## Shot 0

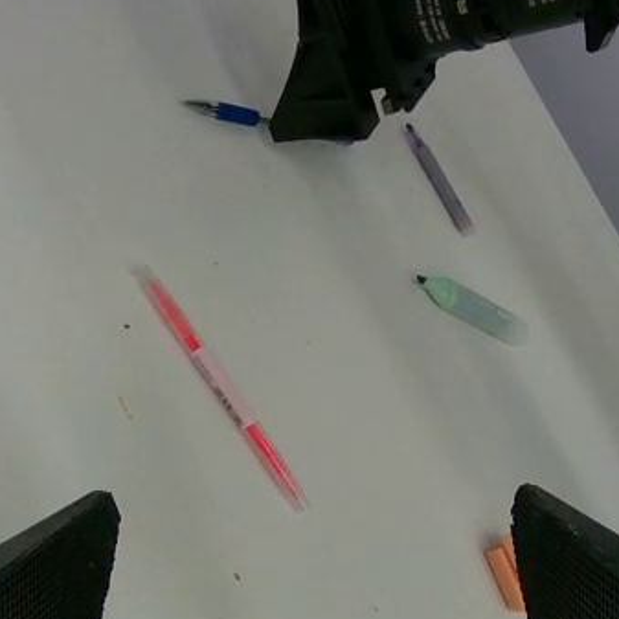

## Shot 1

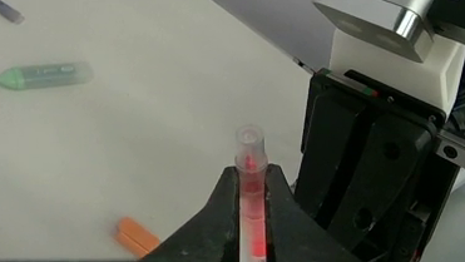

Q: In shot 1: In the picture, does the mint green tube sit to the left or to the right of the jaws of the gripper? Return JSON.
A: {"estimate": "left"}
